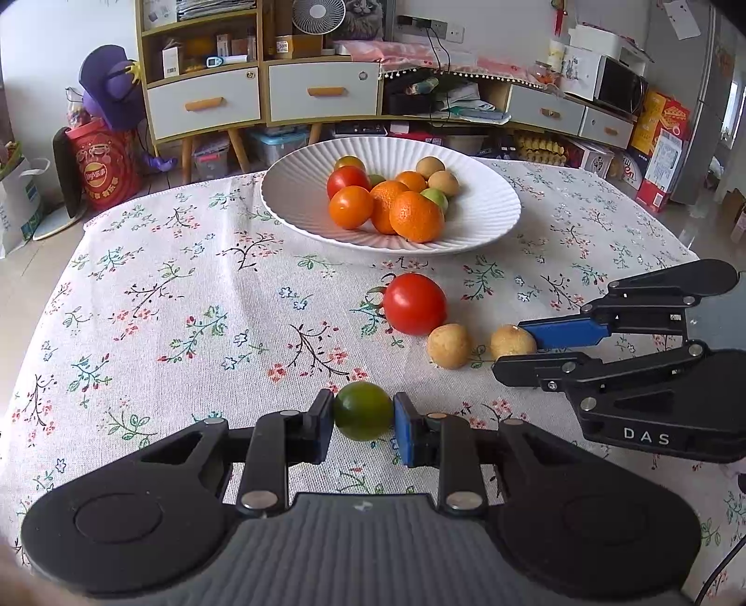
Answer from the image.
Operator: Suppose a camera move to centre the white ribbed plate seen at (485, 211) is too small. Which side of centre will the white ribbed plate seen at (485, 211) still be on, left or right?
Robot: right
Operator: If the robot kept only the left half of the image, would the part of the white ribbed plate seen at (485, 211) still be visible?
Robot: no
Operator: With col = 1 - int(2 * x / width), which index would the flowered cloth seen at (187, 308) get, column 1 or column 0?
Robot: column 1
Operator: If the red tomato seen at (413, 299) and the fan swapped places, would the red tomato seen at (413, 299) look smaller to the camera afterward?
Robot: yes
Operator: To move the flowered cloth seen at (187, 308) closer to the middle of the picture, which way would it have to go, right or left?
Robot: right
